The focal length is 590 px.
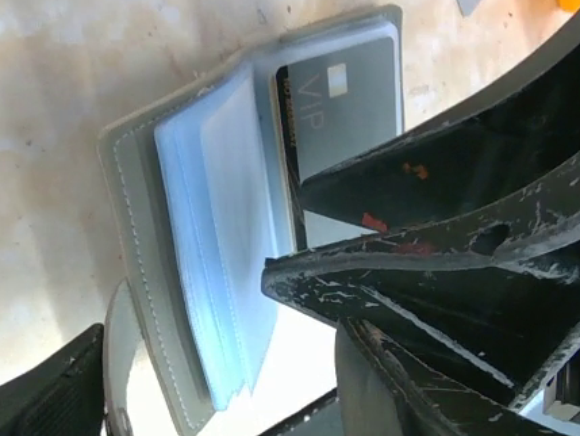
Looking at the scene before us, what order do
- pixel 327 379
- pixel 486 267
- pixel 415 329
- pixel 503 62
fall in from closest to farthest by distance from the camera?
pixel 486 267, pixel 415 329, pixel 327 379, pixel 503 62

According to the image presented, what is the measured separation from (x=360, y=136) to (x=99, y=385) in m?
0.152

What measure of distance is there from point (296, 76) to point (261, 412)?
0.485ft

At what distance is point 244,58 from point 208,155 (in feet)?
0.188

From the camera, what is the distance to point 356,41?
0.221 m

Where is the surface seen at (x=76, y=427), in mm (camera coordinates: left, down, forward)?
(38, 37, 98)

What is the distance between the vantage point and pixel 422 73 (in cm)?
27.7

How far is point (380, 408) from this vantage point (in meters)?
0.104

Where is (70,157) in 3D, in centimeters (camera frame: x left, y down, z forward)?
(6.7, -1.8, 17.3)

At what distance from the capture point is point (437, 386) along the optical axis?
0.108m

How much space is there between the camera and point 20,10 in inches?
6.06

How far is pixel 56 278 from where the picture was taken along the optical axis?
0.178 metres

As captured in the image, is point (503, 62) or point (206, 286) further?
point (503, 62)

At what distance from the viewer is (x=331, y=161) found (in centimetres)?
23.0

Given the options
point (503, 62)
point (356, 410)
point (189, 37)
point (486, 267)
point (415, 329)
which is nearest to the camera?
point (356, 410)

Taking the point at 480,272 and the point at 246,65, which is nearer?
the point at 480,272

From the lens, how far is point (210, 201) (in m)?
0.156

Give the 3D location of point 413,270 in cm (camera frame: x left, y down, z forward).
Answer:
(-3.1, 1.4, 15.4)

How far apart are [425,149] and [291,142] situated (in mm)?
51

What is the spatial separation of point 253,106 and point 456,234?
87 mm

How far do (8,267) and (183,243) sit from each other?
0.190ft

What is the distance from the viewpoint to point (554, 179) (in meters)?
0.124

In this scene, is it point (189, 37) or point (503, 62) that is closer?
point (189, 37)
